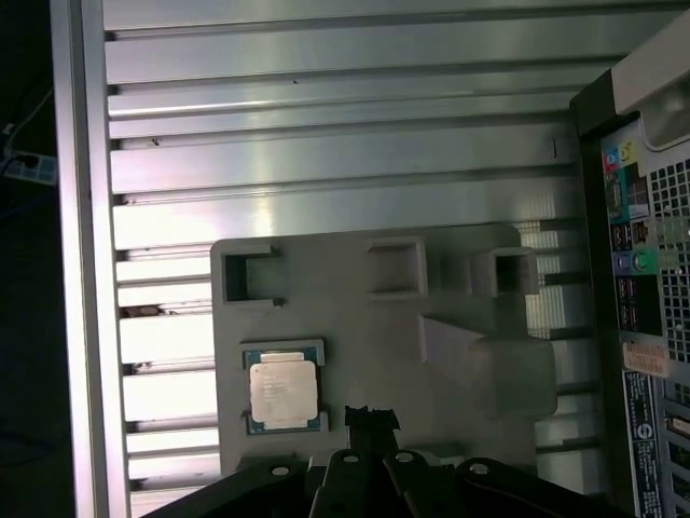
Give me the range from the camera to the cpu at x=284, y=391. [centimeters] 27.7
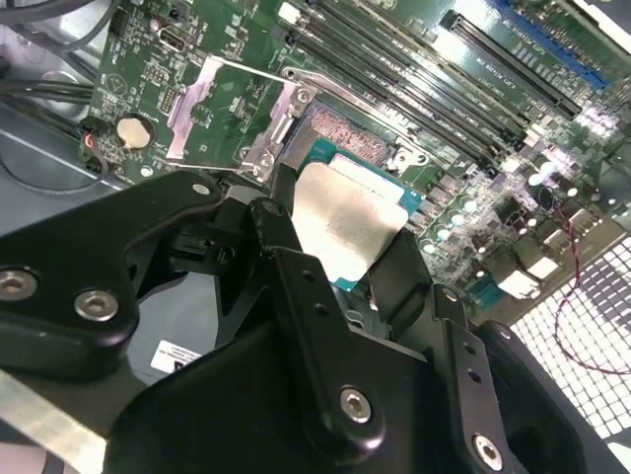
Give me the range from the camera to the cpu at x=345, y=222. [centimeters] 14.4
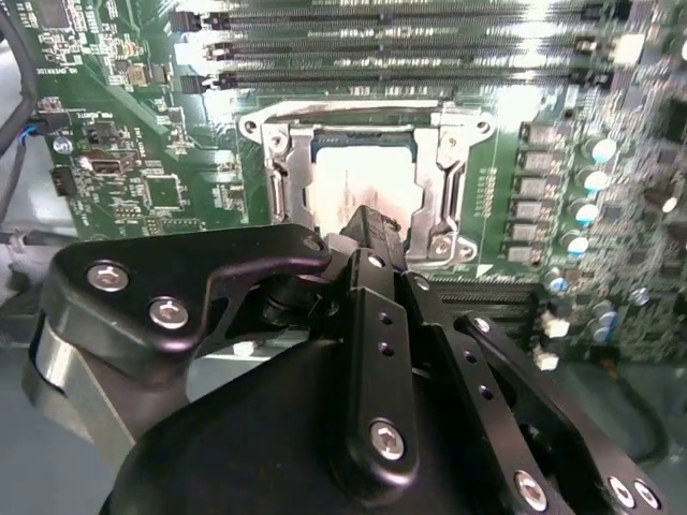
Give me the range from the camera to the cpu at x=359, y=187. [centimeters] 17.8
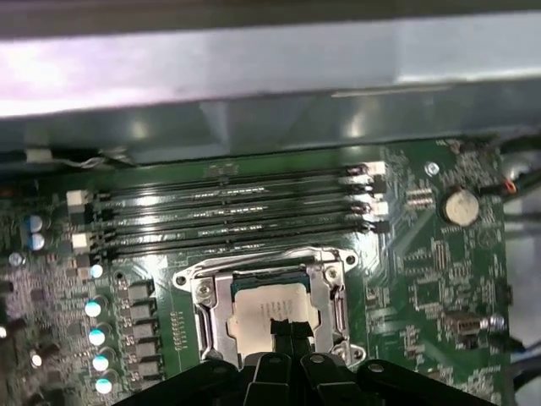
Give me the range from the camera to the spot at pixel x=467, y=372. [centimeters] 20.2
